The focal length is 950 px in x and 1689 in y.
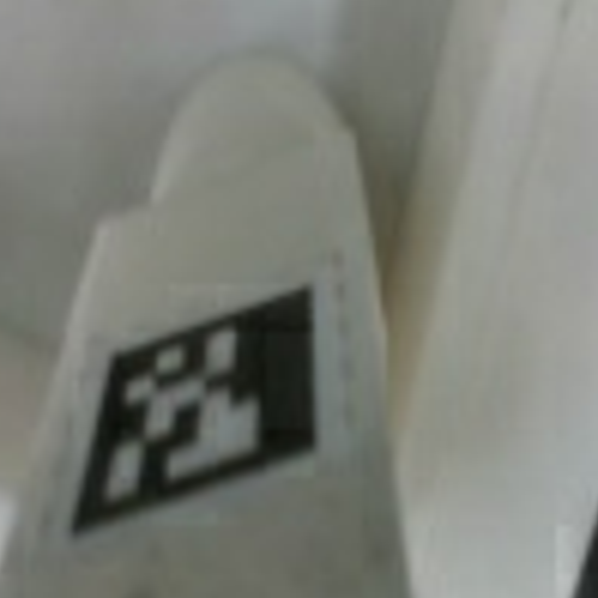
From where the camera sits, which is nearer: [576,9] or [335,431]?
[335,431]

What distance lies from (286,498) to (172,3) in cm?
7.5

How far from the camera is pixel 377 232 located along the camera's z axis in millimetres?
143

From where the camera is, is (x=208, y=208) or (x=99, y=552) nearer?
(x=99, y=552)

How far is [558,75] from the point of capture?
4.45 inches

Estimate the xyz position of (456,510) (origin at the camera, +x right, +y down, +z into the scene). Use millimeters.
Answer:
(21, 16, 125)

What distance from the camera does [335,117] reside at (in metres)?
0.14

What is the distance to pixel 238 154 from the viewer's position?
12.8 centimetres

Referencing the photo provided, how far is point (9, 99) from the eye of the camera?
139mm

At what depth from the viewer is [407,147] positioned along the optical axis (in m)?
0.14

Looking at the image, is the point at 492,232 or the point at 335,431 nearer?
the point at 335,431

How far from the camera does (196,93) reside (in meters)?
0.14

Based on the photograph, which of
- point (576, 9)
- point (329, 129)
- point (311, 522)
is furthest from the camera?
point (329, 129)

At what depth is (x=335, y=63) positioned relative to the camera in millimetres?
138

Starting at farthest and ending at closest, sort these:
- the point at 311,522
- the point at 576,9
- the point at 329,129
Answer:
the point at 329,129 → the point at 576,9 → the point at 311,522

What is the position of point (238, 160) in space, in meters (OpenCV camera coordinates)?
(-0.008, -0.010, 0.127)

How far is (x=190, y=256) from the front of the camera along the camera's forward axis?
0.342ft

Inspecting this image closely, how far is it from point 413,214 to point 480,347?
0.068 feet

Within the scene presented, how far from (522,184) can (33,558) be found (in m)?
0.07

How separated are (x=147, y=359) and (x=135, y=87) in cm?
5.3

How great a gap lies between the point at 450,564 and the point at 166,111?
0.179ft

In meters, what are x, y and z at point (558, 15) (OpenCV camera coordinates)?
(0.030, -0.019, 0.112)
